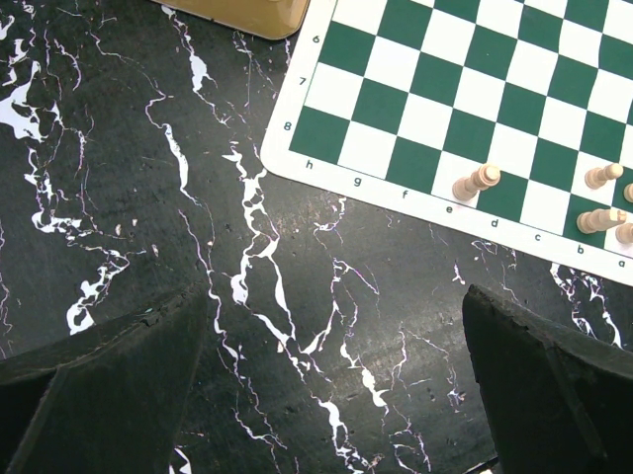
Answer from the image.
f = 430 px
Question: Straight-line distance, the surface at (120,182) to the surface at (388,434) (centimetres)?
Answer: 25.7

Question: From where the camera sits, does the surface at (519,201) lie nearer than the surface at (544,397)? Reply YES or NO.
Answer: NO.

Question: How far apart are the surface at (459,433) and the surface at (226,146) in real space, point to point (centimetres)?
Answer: 26.6

